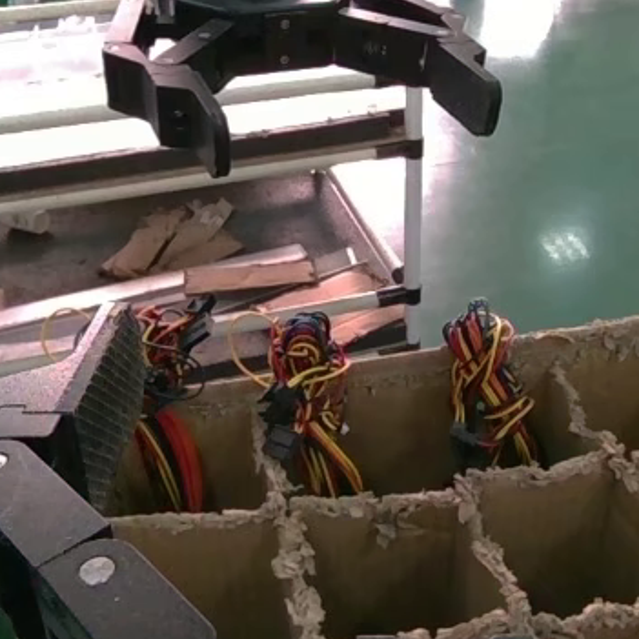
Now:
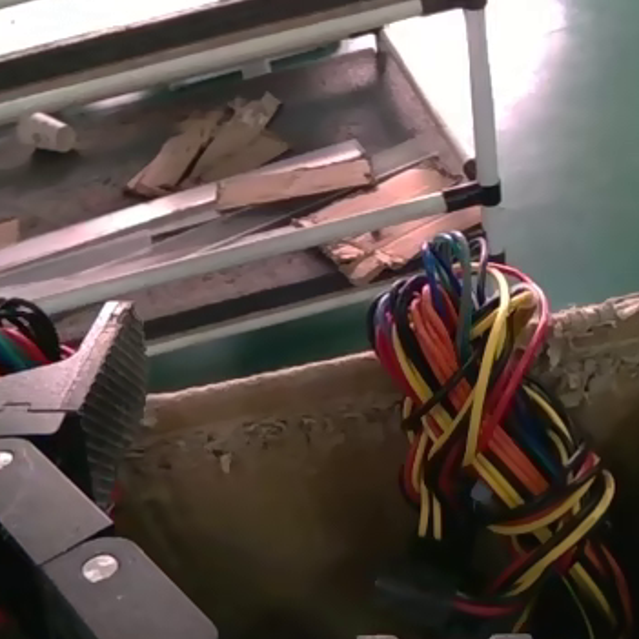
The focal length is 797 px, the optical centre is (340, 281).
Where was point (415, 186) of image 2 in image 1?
[350, 285]
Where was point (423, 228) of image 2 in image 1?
[358, 319]
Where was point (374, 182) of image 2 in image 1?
[316, 280]
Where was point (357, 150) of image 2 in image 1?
[301, 253]
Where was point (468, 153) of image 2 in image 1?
[396, 263]
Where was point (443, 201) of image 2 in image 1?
[376, 298]
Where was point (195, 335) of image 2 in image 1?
hidden
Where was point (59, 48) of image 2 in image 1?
[102, 159]
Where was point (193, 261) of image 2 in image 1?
hidden
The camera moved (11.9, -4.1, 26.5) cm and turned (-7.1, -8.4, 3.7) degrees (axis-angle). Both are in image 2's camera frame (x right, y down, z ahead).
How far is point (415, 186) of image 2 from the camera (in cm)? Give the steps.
Match in image 1: (350, 285)
Lens distortion: small
With the camera's turn undone = (350, 285) rotated by (7.1, 8.4, -3.7) degrees = (466, 181)
Parallax in x = 466 - 415 = 51 px
Pixels from centre = 466 - 340 = 126 px
Depth = (focal length * move right - pixels from centre * move ahead) / parallax = (797 * 11.9 - 126 * 26.5) / 51 = (9484.3 - 3339) / 51 = 6145.3 / 51 = 120.5 cm
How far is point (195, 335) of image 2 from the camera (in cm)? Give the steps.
Match in image 1: hidden, so can't triangulate
Depth: about 111.7 cm
